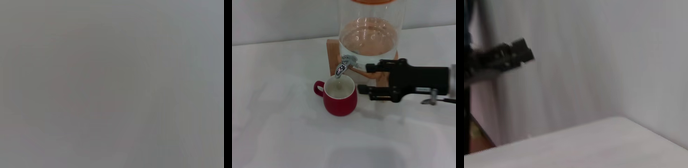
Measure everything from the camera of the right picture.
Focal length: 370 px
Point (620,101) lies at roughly 89.1 cm from the camera.
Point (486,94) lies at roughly 214.7 cm from the camera.
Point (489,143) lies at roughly 207.2 cm from the camera.
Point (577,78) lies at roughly 106.3 cm from the camera.
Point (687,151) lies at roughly 71.0 cm from the camera.
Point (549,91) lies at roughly 127.3 cm from the camera.
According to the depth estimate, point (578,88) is 107.4 cm from the camera.
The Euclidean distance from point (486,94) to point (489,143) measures 27.4 cm.
